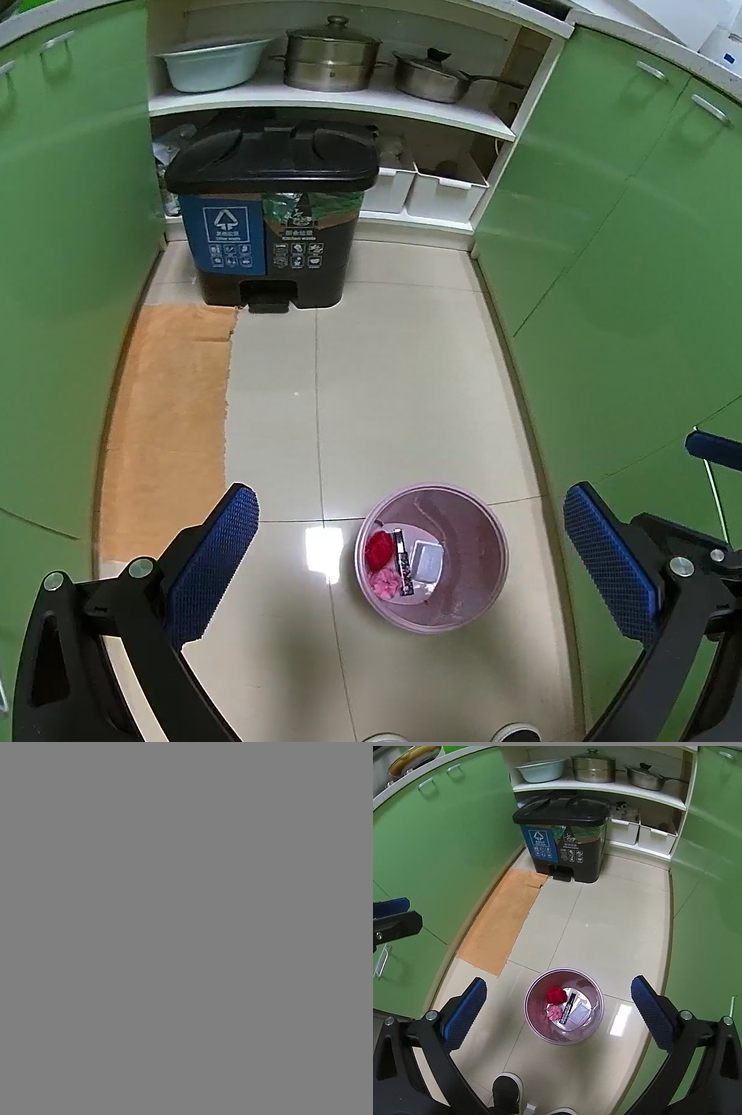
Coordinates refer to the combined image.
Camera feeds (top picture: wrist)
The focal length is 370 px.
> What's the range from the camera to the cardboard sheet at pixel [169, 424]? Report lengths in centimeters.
67.9 cm.
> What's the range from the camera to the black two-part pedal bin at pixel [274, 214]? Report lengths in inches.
24.8 in.
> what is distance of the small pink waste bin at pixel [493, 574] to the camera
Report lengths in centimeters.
44.9 cm.
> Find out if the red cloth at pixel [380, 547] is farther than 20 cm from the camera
Yes.
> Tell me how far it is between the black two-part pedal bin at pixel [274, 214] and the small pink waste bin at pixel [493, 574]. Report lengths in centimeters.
70.4 cm.
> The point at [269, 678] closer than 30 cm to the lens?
No.
